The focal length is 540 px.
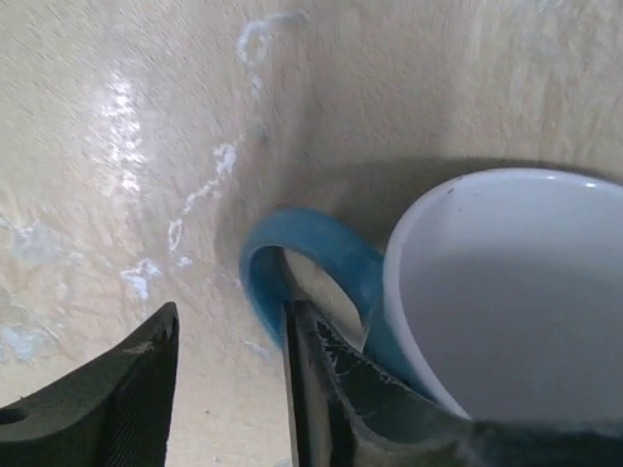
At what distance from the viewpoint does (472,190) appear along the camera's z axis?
134 mm

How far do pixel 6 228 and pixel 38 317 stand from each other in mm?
39

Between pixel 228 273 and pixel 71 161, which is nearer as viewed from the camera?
pixel 71 161

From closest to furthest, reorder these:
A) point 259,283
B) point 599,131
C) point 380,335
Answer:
point 380,335
point 599,131
point 259,283

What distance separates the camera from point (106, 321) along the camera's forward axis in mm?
182

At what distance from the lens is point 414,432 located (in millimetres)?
69

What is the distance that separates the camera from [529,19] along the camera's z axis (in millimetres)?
119

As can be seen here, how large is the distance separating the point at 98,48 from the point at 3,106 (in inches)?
1.33

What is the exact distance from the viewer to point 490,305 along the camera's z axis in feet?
0.443

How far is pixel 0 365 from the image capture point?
20.0 cm

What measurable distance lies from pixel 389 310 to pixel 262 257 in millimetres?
57

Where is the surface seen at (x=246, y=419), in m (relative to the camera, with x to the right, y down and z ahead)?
(-0.026, 0.072, 0.211)

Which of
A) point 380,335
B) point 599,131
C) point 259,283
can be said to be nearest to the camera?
point 380,335

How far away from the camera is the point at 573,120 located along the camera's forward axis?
0.132 m

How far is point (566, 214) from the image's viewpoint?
0.136 metres

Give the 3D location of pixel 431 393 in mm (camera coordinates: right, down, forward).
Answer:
(21, 28, 98)

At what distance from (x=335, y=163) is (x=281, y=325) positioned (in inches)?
2.17

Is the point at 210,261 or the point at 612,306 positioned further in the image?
the point at 210,261

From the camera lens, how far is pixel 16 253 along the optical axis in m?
0.166

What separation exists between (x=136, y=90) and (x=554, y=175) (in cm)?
10.5

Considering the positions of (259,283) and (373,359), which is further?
(259,283)

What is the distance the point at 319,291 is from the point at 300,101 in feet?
0.198

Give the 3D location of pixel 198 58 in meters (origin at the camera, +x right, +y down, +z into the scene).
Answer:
(-0.027, -0.042, 0.126)
